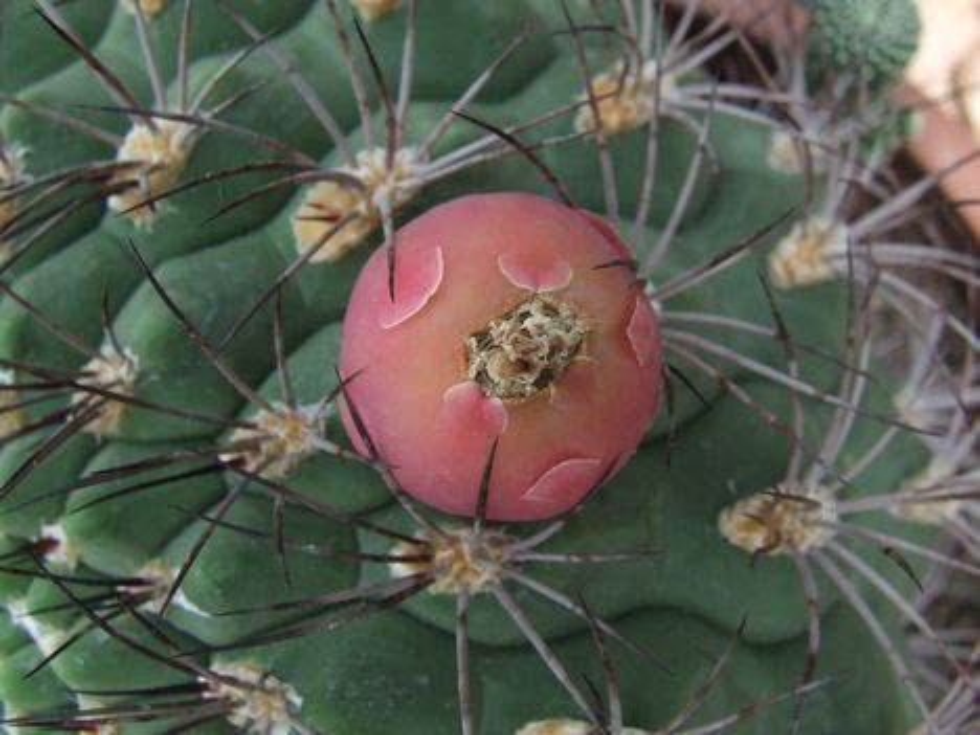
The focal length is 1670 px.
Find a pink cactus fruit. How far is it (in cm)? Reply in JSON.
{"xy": [501, 357], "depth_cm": 11.0}
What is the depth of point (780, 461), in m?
0.151
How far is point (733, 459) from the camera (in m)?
0.147
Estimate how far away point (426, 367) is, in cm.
11.3
